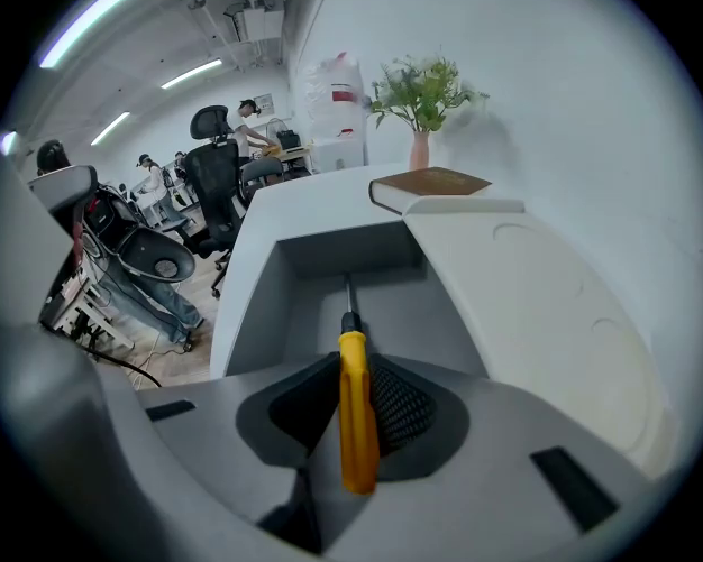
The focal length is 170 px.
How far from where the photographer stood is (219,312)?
0.171m

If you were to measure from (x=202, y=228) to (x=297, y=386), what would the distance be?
161.3 cm

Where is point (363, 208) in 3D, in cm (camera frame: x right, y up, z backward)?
(2.2, 14.1, -31.2)

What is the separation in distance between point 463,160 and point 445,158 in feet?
0.244

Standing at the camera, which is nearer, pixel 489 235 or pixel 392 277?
pixel 489 235

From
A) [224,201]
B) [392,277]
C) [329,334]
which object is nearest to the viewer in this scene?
[329,334]

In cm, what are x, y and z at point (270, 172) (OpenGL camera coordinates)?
(-82.8, 109.1, -144.5)

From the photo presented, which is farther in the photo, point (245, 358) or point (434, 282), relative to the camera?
point (434, 282)

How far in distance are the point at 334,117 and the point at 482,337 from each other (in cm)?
119.8

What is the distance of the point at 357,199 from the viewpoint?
0.349 m

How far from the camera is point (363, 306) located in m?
0.151

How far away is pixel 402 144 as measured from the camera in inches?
23.18

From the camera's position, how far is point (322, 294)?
6.55 inches

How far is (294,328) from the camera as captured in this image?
14.6 centimetres

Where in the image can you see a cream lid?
[532, 295]

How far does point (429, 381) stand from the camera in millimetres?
63

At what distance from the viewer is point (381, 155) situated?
2.544 feet

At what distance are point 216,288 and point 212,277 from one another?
262 millimetres

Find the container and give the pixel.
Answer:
[263,295]
